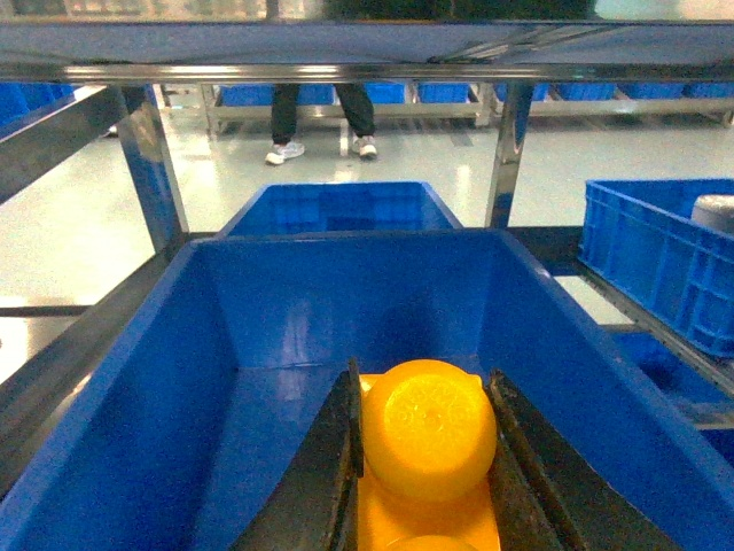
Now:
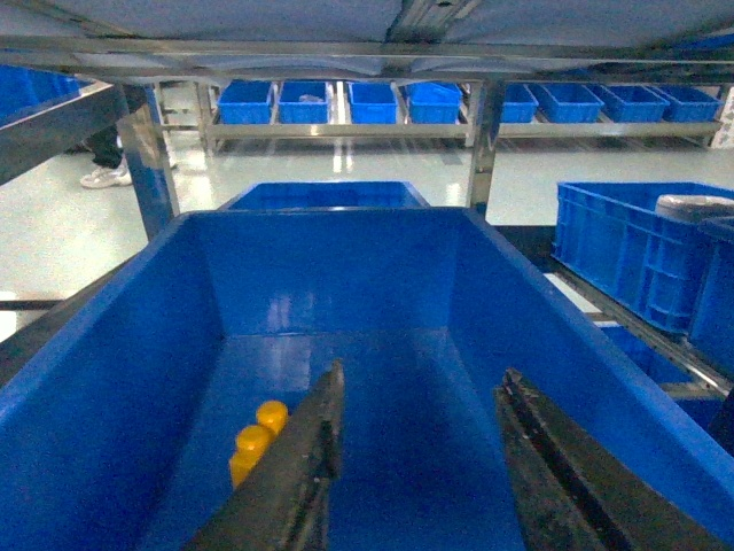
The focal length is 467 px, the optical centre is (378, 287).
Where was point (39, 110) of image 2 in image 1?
[32, 120]
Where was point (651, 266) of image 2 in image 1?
[697, 284]
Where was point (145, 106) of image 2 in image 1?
[144, 103]
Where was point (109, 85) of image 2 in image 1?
[106, 86]
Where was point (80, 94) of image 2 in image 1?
[75, 98]
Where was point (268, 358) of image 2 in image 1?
[287, 397]
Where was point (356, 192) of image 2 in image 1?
[371, 193]
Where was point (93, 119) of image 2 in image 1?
[90, 124]
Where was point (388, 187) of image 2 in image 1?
[405, 188]
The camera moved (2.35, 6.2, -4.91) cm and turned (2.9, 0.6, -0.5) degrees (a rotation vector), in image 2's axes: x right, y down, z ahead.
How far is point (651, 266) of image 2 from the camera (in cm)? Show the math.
In image 1: (697, 284)
Lens distortion: small
With the camera's turn undone = (697, 284) rotated by (-2.9, -0.6, 0.5) degrees = (690, 310)
Parallax in y = 310 - 266 = 44 px
Pixels from centre = 310 - 287 = 23 px
Depth = (focal length × move down - pixels from centre × move ahead) / parallax = (467 × 6.2 - 23 × (-4.91)) / 44 = (2895.4 - (-112.93)) / 44 = 3008.33 / 44 = 68.4 cm
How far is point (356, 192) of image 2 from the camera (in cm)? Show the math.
In image 1: (371, 193)
Lens distortion: small
With the camera's turn undone = (371, 193) rotated by (-2.9, -0.6, 0.5) degrees = (367, 217)
Parallax in y = 217 - 192 = 25 px
Pixels from centre = 217 - 287 = -70 px
Depth = (focal length × move down - pixels from centre × move ahead) / parallax = (467 × 6.2 - (-70) × (-4.91)) / 25 = (2895.4 - 343.7) / 25 = 2551.7 / 25 = 102.1 cm
